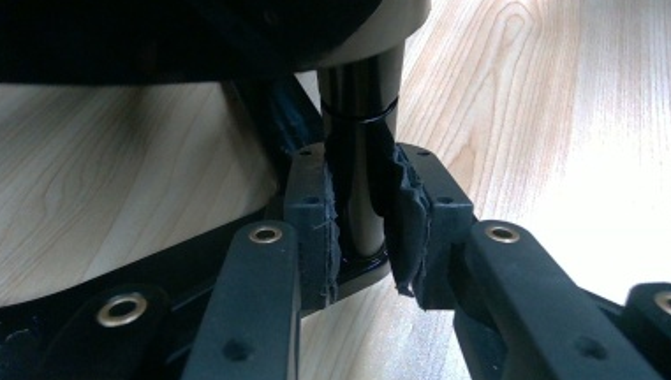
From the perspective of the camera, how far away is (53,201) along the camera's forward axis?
162 millimetres

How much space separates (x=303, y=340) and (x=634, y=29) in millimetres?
230

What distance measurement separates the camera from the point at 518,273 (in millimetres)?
64

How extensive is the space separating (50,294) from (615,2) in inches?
12.05

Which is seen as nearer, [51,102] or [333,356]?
[333,356]

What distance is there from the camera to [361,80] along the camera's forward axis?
3.11 inches

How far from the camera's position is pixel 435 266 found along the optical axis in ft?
0.276

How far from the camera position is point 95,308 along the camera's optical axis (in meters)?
0.059

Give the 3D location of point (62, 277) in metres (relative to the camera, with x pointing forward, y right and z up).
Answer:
(0.142, -0.102, -0.033)

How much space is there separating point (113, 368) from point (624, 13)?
0.900ft

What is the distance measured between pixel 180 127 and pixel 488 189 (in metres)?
0.141

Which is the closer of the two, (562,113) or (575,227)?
(575,227)

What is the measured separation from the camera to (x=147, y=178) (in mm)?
166

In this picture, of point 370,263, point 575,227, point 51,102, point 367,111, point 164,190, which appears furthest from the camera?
point 51,102

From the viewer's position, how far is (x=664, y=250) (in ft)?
0.439

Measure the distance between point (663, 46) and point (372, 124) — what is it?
198mm

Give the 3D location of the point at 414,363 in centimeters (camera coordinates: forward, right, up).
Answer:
(11.9, 2.5, -5.4)

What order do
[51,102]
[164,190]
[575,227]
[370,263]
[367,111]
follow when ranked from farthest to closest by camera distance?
[51,102]
[164,190]
[575,227]
[370,263]
[367,111]

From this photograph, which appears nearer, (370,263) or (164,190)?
(370,263)

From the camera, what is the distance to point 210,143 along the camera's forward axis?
17.5 centimetres

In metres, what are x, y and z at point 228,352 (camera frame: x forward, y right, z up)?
(0.050, -0.014, -0.021)

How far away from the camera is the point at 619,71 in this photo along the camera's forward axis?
185 millimetres

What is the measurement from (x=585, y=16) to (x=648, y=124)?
0.262ft
